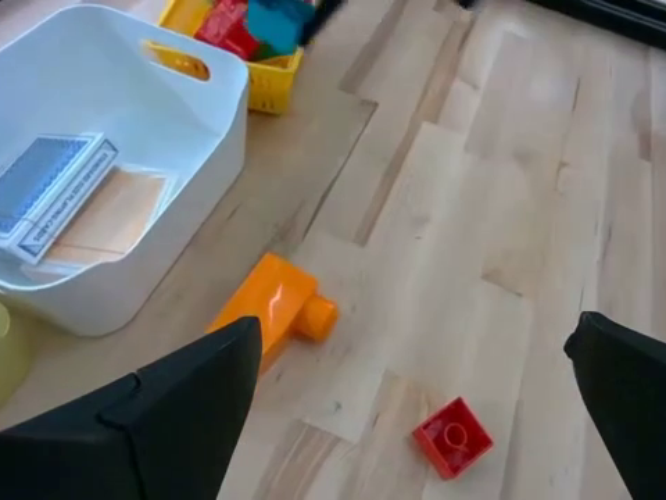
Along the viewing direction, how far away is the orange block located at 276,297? roughly 26.7 cm
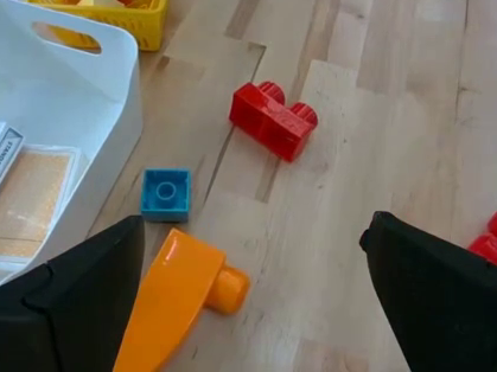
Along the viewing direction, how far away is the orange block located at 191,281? roughly 22.4 cm
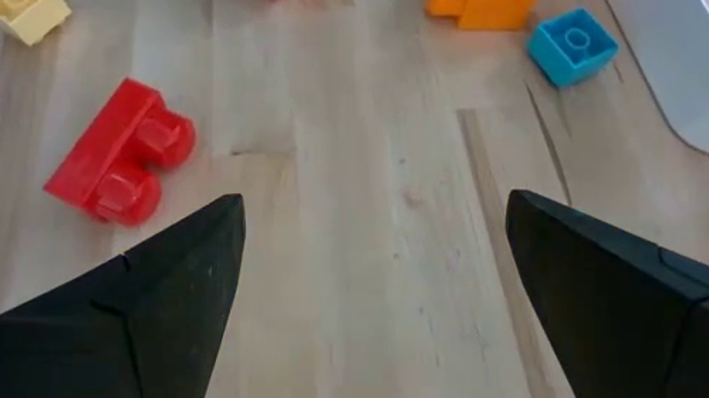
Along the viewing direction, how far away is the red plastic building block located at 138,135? roughly 21.5 cm
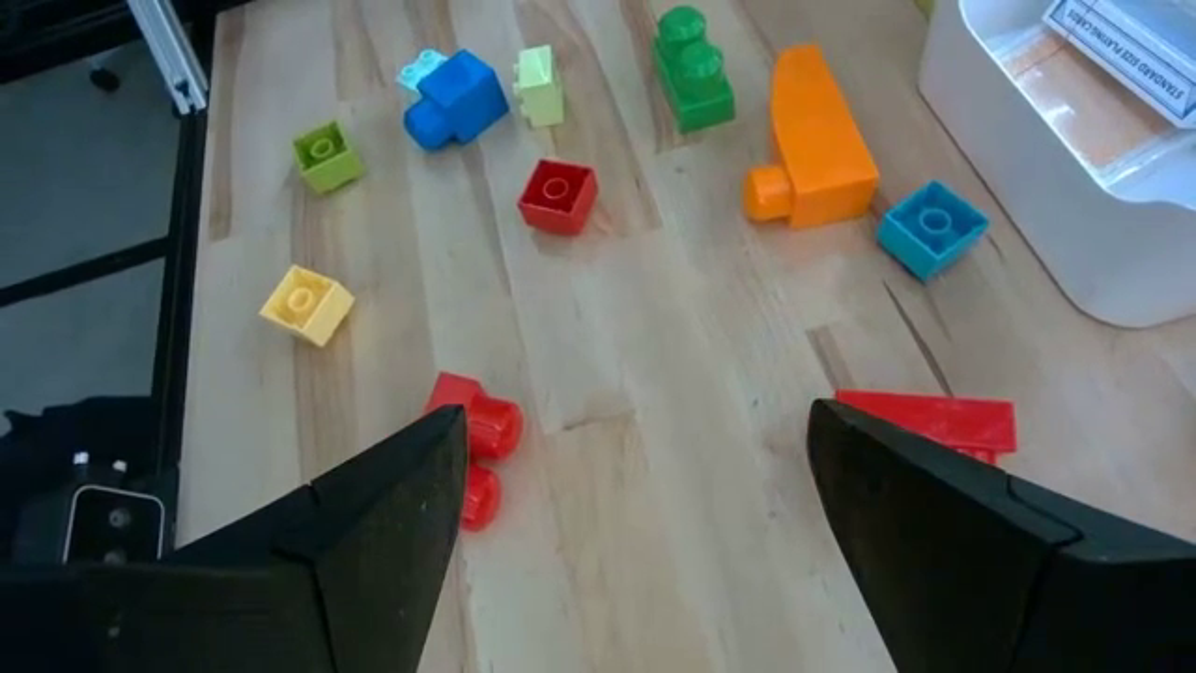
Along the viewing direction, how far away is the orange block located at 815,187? roughly 28.1 cm
